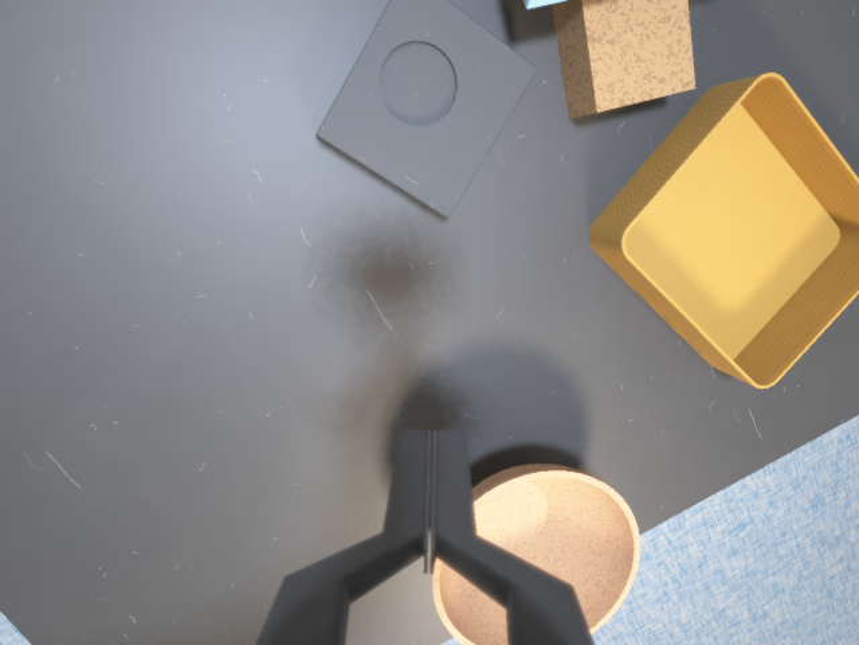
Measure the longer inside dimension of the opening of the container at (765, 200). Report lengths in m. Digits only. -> 0.144
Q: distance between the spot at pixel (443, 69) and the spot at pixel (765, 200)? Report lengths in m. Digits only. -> 0.228
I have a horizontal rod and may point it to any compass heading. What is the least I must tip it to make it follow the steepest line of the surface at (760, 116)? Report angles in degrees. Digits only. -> 89
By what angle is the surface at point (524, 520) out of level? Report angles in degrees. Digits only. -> 0
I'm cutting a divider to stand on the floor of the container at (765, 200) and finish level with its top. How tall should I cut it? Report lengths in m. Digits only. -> 0.038
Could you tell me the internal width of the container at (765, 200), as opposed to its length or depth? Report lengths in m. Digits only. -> 0.122
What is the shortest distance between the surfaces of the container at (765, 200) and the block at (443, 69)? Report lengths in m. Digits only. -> 0.085
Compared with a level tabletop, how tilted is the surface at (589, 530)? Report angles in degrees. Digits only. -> 55
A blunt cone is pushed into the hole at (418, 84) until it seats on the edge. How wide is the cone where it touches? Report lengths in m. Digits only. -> 0.040
